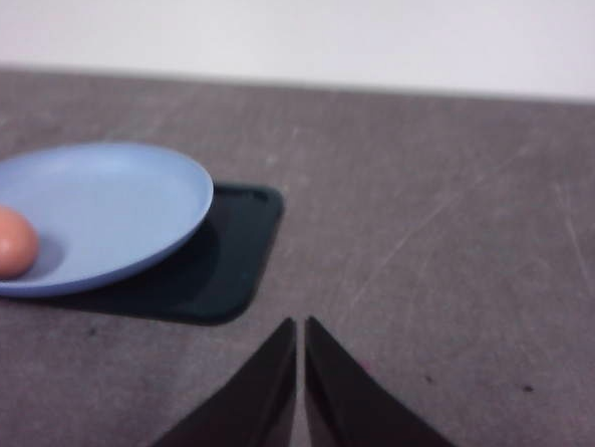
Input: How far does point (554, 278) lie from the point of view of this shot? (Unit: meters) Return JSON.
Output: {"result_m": 0.324}
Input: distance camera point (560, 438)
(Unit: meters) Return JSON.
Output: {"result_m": 0.223}
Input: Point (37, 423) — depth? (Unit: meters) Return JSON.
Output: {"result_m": 0.221}
